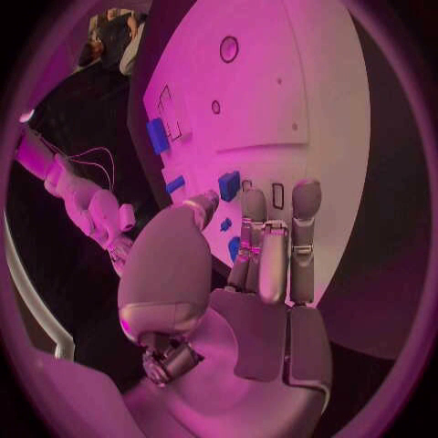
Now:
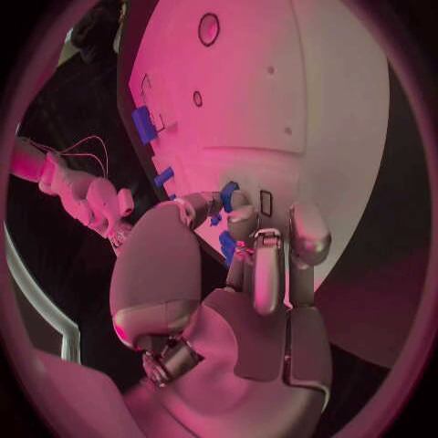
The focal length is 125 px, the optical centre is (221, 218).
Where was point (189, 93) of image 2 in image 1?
[208, 102]
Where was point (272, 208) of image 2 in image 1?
[283, 199]
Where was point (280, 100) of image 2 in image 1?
[287, 103]
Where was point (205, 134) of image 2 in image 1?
[222, 138]
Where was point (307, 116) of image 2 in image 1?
[308, 114]
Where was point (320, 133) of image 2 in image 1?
[319, 126]
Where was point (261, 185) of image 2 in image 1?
[273, 179]
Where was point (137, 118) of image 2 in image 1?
[151, 129]
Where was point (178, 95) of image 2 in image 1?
[196, 105]
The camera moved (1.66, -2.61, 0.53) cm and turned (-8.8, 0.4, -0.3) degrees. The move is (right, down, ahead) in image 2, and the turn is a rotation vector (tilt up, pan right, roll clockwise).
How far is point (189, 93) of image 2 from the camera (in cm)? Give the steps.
Match in image 1: (208, 102)
Lens distortion: too large to triangulate
Estimated depth ≈ 10.1 cm
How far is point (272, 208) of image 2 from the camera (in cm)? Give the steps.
Match in image 1: (283, 199)
Lens distortion: too large to triangulate
Estimated depth ≈ 11.4 cm
